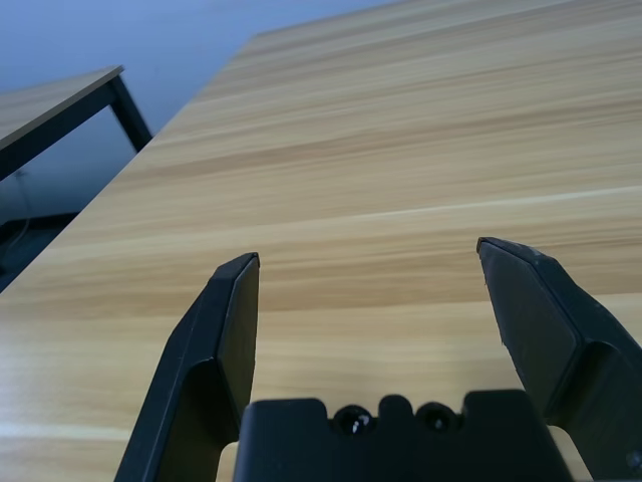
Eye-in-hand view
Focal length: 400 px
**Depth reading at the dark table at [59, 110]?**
Roughly 76.4 centimetres.

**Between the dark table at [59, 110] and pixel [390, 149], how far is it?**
Estimated: 75.3 centimetres.

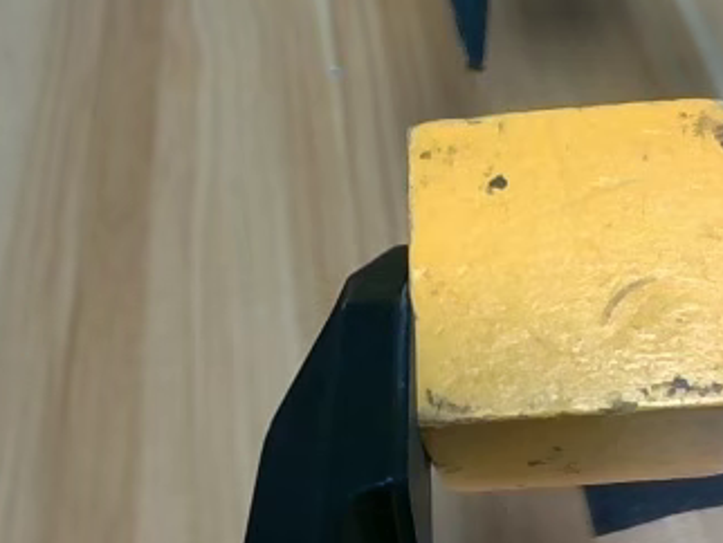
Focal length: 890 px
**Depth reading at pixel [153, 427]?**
Roughly 30.6 centimetres.

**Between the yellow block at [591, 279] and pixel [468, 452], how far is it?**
Estimated: 2.4 centimetres.

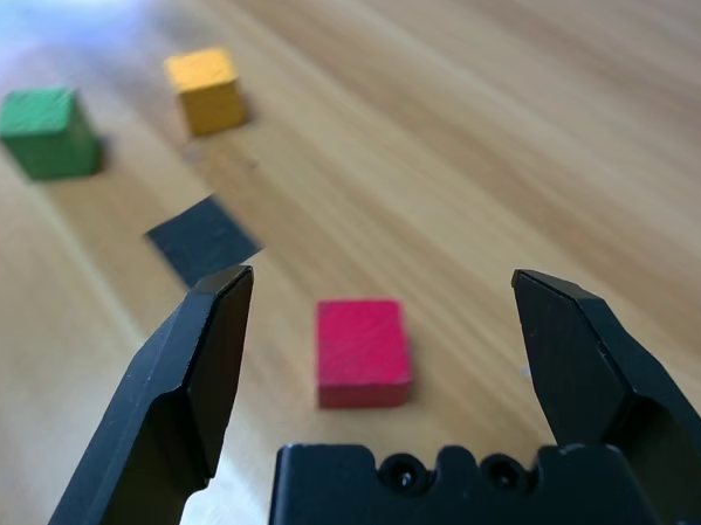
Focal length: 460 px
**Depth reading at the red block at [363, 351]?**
Roughly 19.9 centimetres.

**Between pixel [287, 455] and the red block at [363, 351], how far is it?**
Estimated: 13.8 centimetres.

